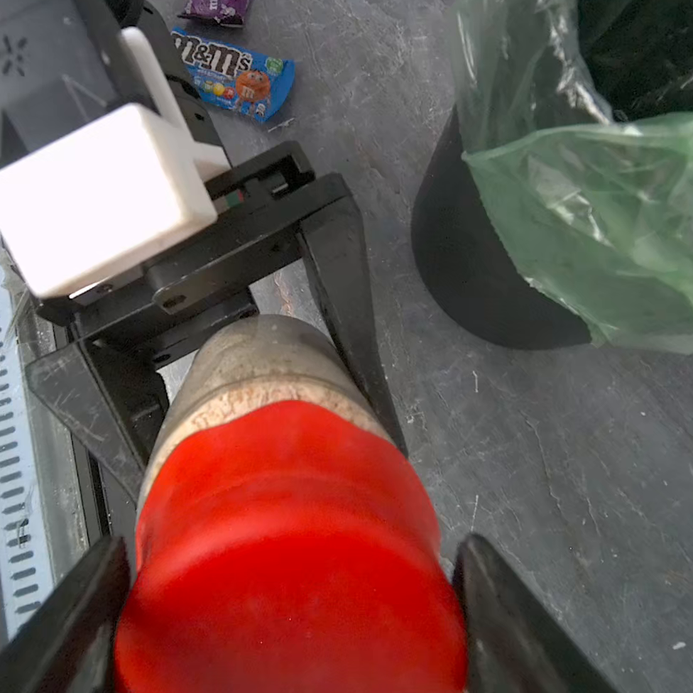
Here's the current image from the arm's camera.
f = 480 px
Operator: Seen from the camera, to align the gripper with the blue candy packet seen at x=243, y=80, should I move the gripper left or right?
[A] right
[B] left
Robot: B
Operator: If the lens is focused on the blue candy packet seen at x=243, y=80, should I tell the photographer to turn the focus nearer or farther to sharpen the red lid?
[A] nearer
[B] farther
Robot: A
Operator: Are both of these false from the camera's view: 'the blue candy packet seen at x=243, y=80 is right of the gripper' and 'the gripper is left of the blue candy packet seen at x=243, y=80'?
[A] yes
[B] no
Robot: A
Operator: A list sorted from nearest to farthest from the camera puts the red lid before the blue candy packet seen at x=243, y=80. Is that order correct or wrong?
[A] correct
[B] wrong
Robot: A
